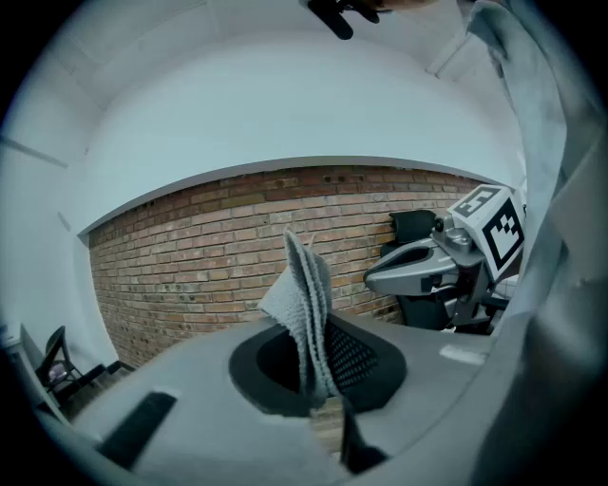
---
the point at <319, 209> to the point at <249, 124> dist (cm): 54.8
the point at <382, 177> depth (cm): 74.2
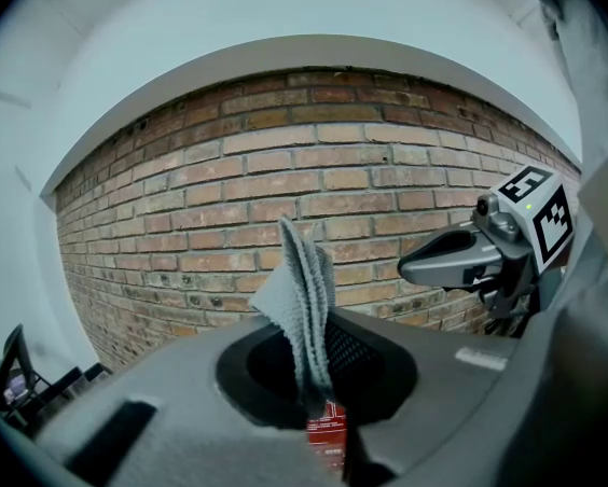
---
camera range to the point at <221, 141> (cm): 34.9
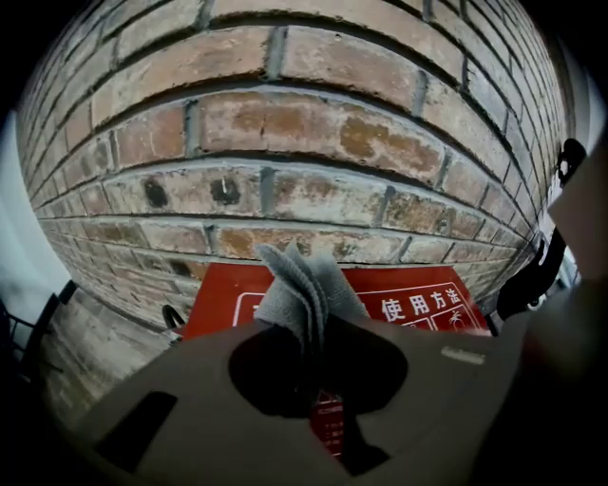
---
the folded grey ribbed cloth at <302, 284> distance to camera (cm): 8.3
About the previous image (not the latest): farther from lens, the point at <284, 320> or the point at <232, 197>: point at <232, 197>
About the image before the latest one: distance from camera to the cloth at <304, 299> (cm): 8.0
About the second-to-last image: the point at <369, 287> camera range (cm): 40.4
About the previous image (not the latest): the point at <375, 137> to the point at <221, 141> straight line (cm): 39.8
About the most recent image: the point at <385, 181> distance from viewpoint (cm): 12.1
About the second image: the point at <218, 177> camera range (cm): 36.6
